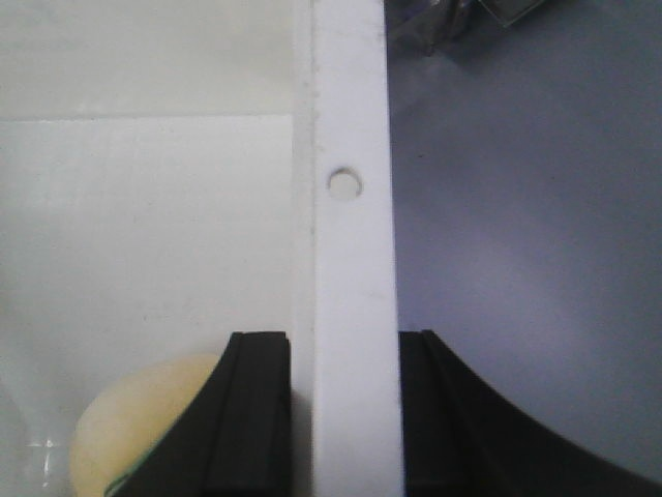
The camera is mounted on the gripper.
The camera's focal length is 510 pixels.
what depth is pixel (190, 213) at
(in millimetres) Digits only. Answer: 398
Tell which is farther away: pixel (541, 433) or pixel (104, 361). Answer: pixel (104, 361)
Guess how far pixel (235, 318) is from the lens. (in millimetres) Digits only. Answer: 360
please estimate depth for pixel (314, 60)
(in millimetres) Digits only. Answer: 101
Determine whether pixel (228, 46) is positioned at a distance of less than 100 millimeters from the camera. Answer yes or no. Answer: No.
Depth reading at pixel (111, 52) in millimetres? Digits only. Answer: 301
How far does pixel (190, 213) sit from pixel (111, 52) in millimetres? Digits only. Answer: 134
